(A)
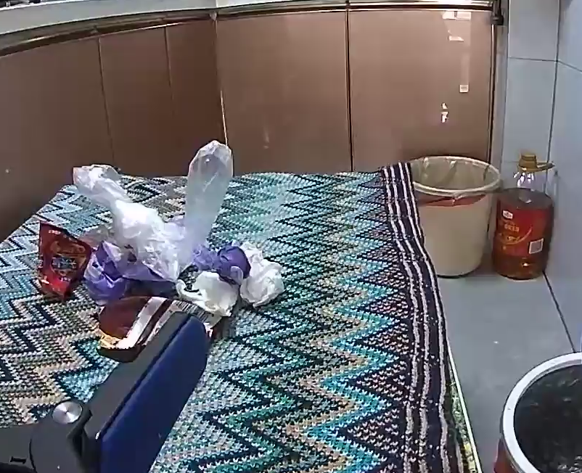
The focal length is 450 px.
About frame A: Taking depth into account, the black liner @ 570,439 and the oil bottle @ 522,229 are 66.7 cm apart.
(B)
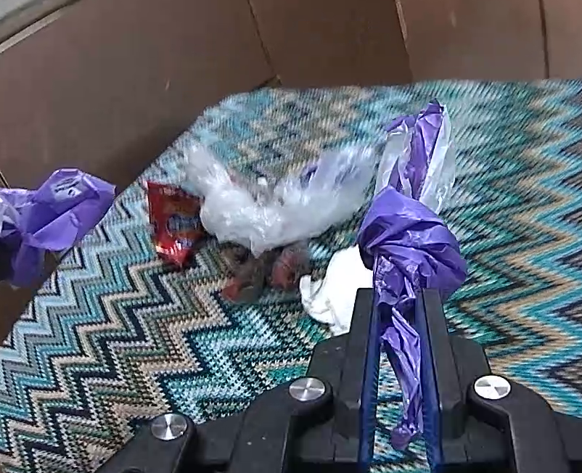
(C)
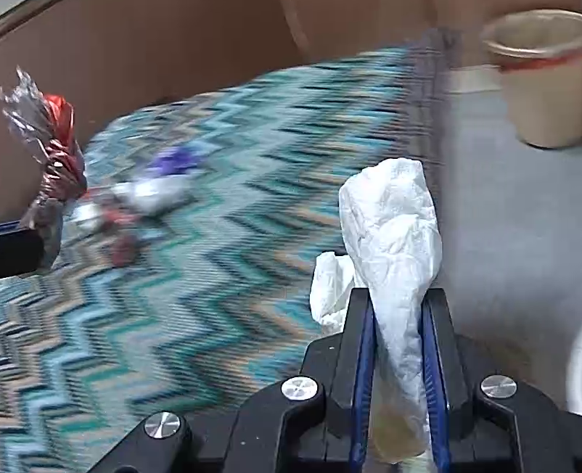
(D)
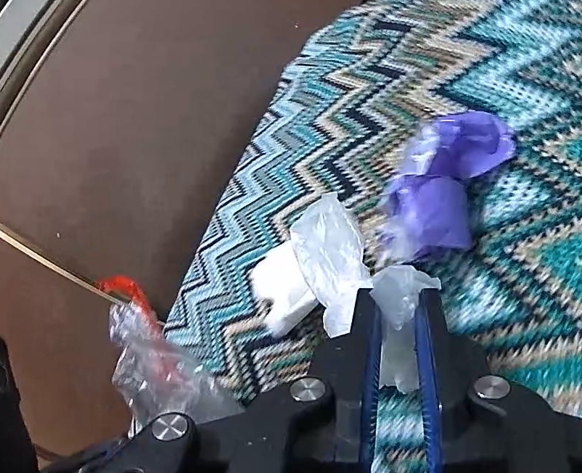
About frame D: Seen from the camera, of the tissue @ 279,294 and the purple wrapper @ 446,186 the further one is the tissue.
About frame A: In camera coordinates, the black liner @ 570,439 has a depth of 52.9 cm.
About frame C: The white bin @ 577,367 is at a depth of 33.8 cm.
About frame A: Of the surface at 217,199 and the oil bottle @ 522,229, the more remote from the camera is the oil bottle @ 522,229.
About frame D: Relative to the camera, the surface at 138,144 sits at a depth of 49.2 cm.
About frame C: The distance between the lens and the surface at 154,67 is 90.6 cm.
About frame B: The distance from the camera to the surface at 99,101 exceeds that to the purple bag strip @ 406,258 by 48.5 cm.
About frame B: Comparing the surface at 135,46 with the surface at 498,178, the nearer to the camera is the surface at 498,178.
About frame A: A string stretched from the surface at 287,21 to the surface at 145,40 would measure 48.8 cm.
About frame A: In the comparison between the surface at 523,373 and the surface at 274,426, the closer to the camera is the surface at 274,426.
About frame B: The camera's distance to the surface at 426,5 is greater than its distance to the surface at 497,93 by 71.3 cm.
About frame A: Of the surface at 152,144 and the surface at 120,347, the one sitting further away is the surface at 152,144.
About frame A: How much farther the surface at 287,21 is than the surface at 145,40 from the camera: 27.5 cm.
